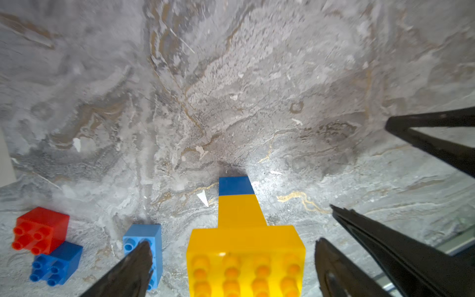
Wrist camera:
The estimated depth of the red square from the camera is 158 mm.
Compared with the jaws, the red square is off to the left.
